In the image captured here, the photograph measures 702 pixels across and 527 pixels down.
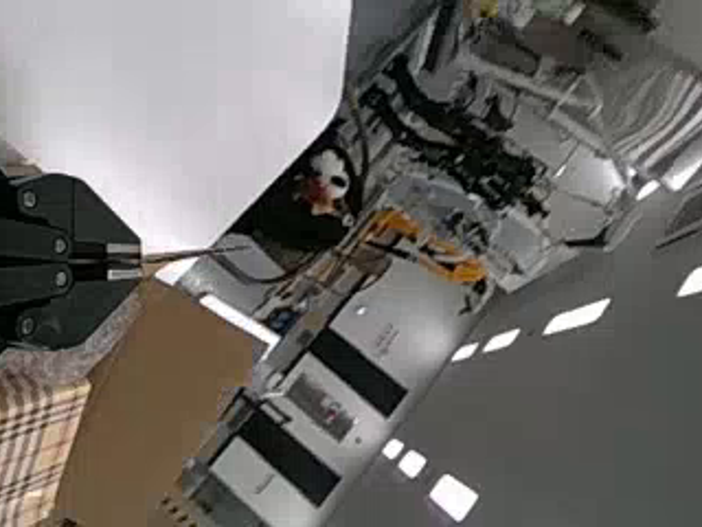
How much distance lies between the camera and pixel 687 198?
4.94 meters

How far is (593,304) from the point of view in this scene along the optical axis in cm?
524.2

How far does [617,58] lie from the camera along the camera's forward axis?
12.542 ft

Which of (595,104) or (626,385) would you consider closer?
(595,104)

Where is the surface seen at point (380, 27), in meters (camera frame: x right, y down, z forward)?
(0.150, -1.222, 2.449)

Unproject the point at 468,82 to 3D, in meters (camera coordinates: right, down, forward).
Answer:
(0.812, -1.260, 3.321)

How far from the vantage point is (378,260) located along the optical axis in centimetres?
443.7

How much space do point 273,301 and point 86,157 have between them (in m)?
4.61

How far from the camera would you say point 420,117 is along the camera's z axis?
9.848 feet

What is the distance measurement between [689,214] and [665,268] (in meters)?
0.74

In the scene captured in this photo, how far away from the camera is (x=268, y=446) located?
9429 mm

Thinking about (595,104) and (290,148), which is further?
(595,104)

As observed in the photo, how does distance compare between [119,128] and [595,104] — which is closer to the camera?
[119,128]

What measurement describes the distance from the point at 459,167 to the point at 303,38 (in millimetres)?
2717

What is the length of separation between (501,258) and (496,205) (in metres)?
0.99

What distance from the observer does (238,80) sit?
0.40 metres

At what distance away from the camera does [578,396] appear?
4.12 meters
